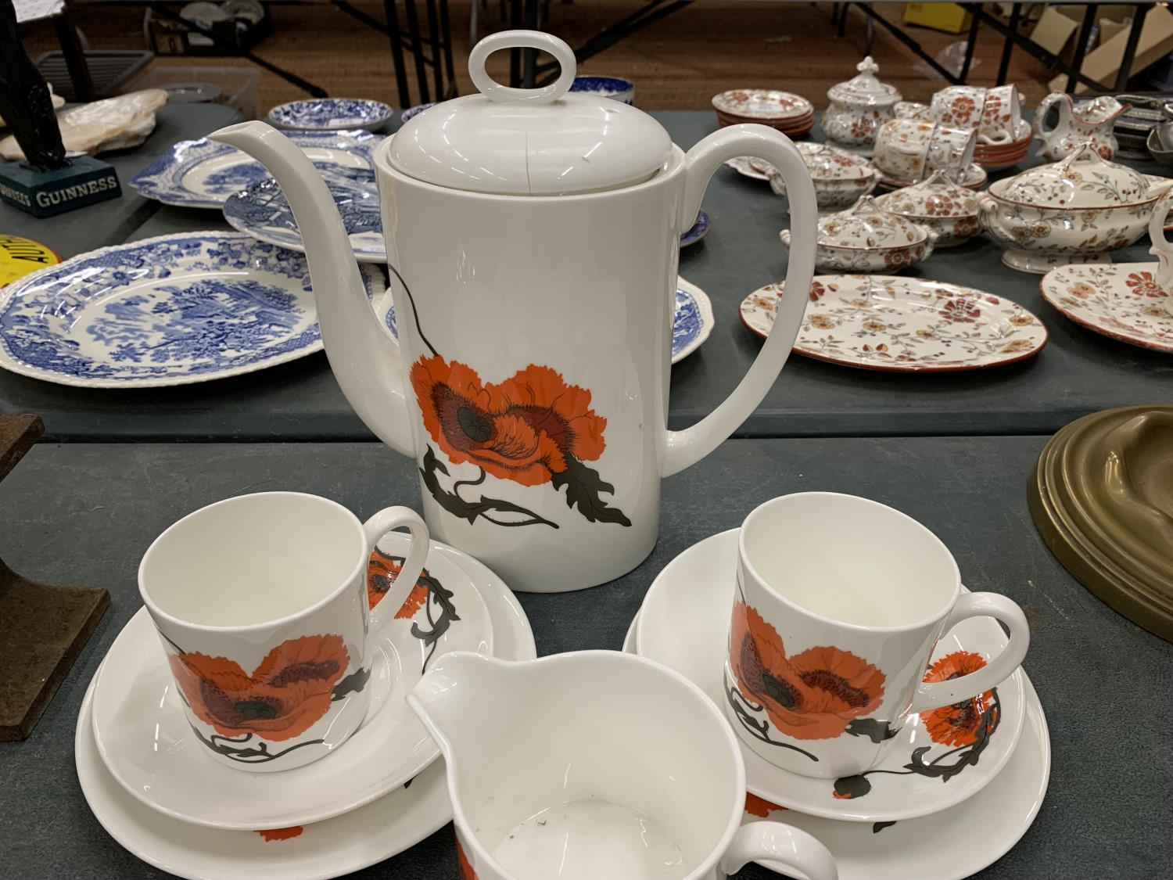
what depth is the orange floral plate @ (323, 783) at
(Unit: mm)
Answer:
412 millimeters
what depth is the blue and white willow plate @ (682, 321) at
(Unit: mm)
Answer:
703 millimeters
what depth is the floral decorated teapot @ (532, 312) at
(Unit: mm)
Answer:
439 millimeters
